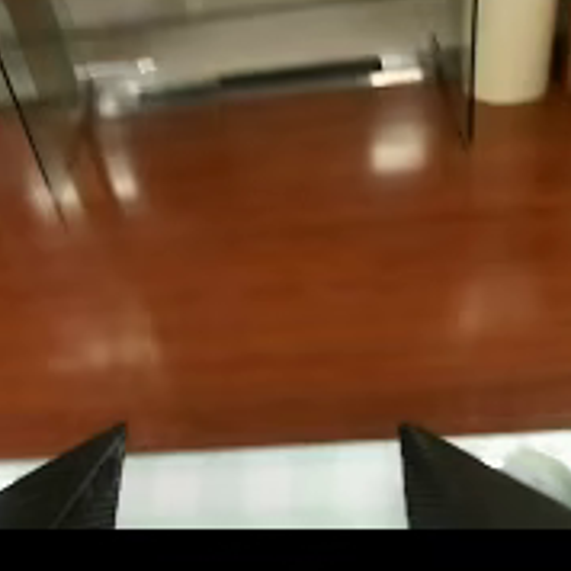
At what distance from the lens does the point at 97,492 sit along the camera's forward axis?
165 mm

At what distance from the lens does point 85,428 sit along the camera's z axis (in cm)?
64.8

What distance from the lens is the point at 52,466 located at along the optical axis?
159 mm

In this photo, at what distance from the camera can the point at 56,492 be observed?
14.5 centimetres

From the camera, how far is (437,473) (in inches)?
6.53

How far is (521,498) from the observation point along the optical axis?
14.6 centimetres

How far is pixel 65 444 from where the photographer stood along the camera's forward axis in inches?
25.02

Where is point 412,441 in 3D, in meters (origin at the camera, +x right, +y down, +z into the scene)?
(0.032, 0.039, 0.186)

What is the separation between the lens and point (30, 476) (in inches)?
6.03

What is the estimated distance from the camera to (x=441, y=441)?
18.3 centimetres
